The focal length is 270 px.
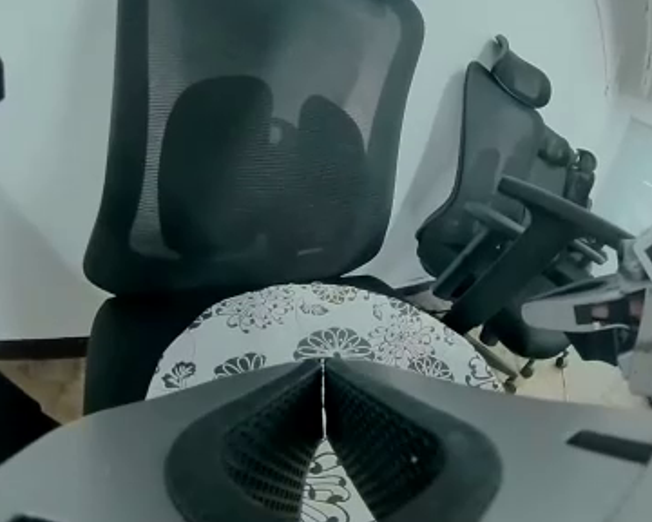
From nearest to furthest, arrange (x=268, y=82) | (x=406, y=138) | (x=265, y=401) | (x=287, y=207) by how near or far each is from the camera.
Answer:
(x=265, y=401) → (x=268, y=82) → (x=287, y=207) → (x=406, y=138)

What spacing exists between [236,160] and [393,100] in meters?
0.305

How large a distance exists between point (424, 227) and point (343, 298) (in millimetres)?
552

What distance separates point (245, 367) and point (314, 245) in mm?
236

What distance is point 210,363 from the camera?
24.2 cm

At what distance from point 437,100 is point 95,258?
873 mm

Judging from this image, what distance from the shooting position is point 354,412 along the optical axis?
94 millimetres

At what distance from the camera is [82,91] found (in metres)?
0.281

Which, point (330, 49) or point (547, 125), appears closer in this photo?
point (330, 49)

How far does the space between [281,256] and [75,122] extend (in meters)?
0.400

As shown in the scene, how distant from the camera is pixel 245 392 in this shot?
0.275ft

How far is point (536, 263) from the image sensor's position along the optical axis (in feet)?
1.135

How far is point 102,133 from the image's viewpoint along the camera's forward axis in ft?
1.090

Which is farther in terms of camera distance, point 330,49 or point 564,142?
point 564,142

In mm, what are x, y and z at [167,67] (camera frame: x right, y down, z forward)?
(-180, -214, 235)

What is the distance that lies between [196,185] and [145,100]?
11.4cm

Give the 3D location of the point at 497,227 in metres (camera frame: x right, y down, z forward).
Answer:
(0.368, -0.065, 0.534)

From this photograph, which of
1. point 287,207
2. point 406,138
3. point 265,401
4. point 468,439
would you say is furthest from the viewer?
point 406,138

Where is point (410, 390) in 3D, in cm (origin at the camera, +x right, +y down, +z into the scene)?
(2.7, 4.2, 8.4)

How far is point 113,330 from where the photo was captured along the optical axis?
265mm

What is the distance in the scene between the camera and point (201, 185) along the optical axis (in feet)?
0.997

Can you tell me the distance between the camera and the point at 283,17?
284 mm

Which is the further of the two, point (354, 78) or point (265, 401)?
point (354, 78)
